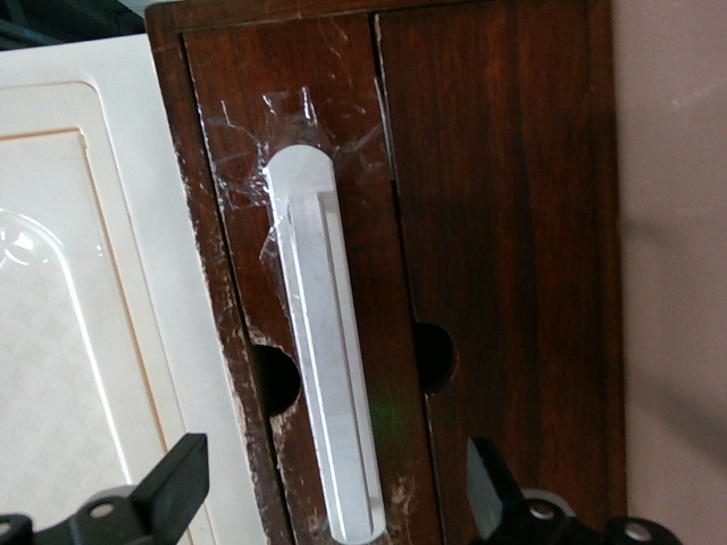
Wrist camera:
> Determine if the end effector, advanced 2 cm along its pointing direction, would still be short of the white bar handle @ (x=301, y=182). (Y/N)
Y
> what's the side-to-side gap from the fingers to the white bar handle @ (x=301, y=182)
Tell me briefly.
Just about 1.7 cm left.
